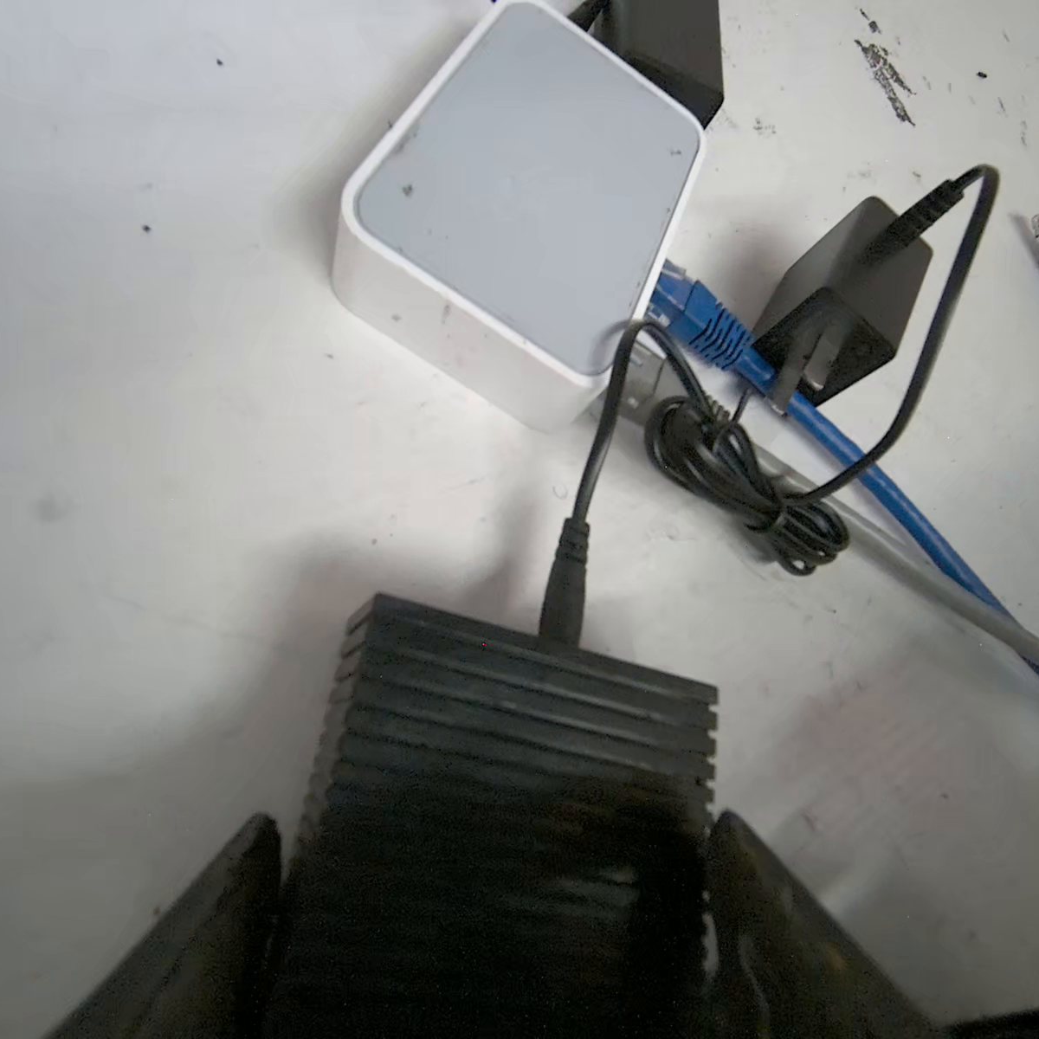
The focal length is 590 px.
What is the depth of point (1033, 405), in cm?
22.5
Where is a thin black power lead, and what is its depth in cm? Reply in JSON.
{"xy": [565, 577], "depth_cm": 11.3}
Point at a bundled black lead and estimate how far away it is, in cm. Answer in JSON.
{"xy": [741, 477], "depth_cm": 13.2}
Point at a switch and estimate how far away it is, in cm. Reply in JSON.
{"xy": [518, 747], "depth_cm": 9.0}
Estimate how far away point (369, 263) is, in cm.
12.2
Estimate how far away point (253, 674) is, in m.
0.11
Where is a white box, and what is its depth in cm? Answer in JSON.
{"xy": [518, 206], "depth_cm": 13.4}
